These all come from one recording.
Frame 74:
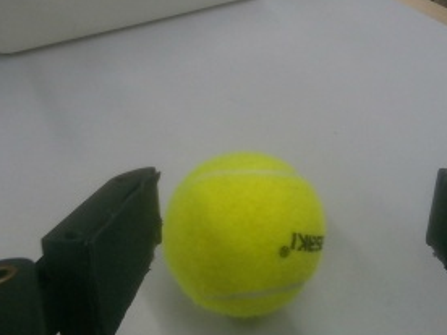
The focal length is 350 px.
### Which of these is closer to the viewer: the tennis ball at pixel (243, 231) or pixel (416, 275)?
The tennis ball at pixel (243, 231)

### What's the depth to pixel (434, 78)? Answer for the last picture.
About 28.8 centimetres

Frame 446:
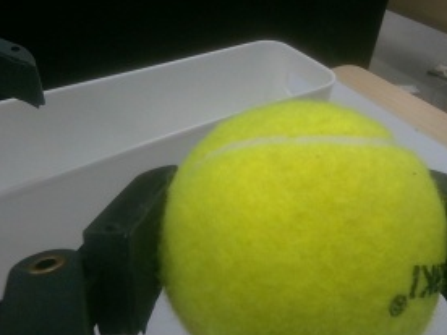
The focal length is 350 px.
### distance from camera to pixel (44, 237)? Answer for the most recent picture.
About 21.9 centimetres

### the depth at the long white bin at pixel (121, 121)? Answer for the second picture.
About 29.8 centimetres

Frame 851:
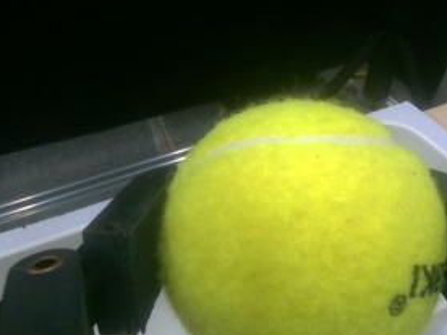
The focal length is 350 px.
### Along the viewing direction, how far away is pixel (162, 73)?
About 107.7 centimetres

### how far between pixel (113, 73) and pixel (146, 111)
About 16.8 centimetres

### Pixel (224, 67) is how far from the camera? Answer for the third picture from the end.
About 29.1 centimetres

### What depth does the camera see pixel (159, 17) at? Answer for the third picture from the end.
About 33.2 centimetres

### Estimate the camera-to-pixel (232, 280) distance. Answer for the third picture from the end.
About 11.9 centimetres

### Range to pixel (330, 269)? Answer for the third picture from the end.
About 17.2 centimetres

